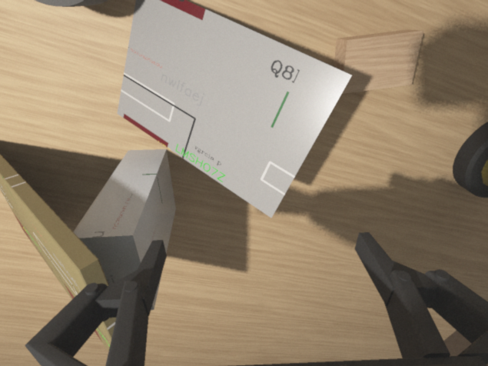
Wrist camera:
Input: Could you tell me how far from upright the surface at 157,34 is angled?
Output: 55 degrees
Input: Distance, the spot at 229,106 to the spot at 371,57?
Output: 12 cm
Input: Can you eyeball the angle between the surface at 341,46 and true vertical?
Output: 0 degrees
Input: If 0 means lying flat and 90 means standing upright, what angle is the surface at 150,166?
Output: 90 degrees
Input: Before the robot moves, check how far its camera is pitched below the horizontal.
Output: 58 degrees
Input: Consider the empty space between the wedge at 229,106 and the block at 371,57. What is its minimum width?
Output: 3 cm
